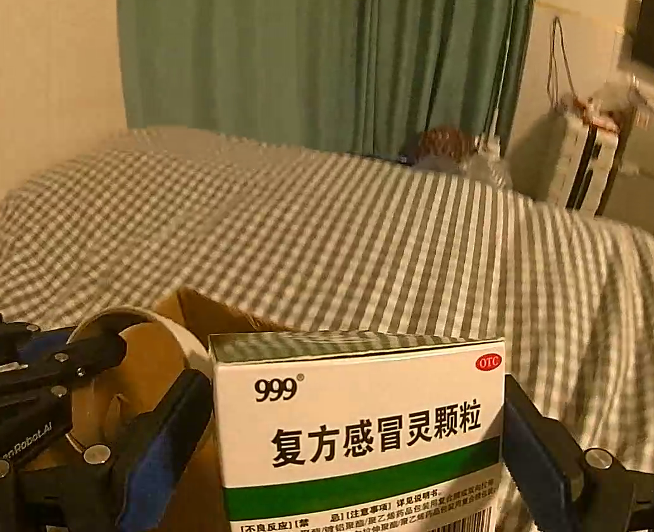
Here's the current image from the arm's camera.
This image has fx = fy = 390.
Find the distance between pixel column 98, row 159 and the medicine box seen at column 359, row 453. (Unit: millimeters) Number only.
655
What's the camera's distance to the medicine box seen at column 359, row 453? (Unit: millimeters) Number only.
79
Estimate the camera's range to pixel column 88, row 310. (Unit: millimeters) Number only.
383
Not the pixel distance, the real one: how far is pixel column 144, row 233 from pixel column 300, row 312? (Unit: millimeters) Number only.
262
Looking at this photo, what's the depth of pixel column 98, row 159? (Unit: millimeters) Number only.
557
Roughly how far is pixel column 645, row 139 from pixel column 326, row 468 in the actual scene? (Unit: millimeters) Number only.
1884
